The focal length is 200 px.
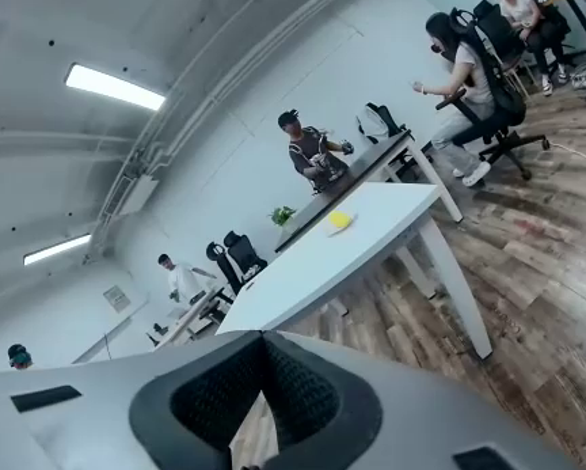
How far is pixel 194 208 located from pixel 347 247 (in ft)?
12.55

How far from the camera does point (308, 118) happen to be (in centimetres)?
307.7

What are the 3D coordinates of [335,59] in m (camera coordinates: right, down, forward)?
(0.785, -2.817, 2.731)

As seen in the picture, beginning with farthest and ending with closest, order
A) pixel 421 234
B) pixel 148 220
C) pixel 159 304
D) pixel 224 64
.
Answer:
pixel 159 304
pixel 148 220
pixel 224 64
pixel 421 234

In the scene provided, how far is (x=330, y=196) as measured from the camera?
155.0 centimetres

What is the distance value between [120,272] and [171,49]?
17.224ft

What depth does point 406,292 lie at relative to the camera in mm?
1323

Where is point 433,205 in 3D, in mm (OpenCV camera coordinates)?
(1366, -272, 1837)

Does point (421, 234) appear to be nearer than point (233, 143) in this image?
Yes

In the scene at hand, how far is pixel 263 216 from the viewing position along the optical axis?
142.39 inches

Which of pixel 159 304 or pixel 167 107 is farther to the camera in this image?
pixel 159 304

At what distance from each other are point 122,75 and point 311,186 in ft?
10.95

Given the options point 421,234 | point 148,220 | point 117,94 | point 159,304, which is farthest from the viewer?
point 159,304

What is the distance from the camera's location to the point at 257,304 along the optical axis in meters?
0.77

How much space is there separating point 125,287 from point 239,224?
3.64 meters

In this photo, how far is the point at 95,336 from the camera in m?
2.85

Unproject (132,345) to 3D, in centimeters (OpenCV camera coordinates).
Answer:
(-347.6, 252.7, 341.3)

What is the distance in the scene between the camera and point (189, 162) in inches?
137.39

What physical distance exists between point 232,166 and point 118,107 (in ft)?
6.96

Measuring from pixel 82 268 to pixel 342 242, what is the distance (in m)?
5.90

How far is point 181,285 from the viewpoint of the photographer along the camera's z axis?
322.6 cm

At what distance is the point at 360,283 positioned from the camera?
5.948 feet

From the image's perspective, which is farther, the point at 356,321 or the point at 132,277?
the point at 132,277
